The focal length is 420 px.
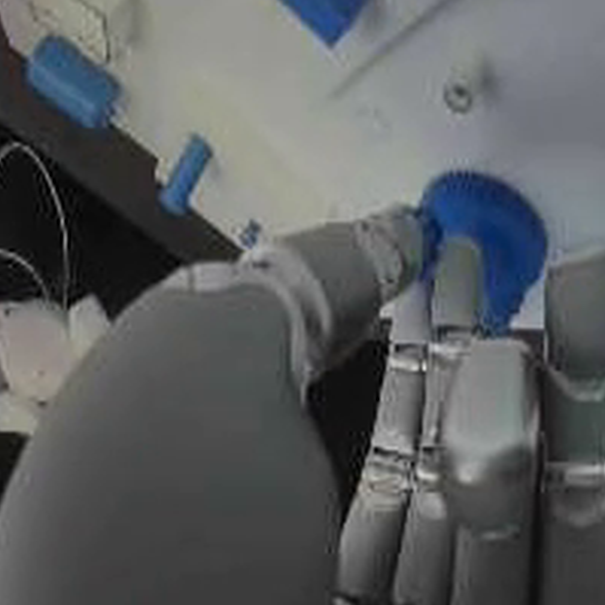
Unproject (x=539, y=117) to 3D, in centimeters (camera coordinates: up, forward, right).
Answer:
(5.2, 12.1, 7.8)

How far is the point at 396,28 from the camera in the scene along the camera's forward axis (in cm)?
11.9

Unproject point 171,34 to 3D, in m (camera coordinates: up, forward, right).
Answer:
(0.111, 0.192, -0.066)

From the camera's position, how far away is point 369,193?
21.5 cm

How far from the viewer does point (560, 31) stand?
94 millimetres

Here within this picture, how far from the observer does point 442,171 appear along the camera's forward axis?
0.564ft

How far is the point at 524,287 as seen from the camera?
17.5 centimetres

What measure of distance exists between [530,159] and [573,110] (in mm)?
27

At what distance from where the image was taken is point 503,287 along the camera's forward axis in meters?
0.173

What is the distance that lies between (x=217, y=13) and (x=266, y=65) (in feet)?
0.093

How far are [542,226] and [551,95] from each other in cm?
5.4

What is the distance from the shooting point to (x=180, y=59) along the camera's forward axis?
205 mm

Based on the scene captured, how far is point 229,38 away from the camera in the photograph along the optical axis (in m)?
0.173

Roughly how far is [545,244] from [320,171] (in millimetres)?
120

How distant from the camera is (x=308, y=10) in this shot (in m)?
0.109

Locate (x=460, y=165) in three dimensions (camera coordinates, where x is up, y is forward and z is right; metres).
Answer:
(0.047, 0.163, 0.065)
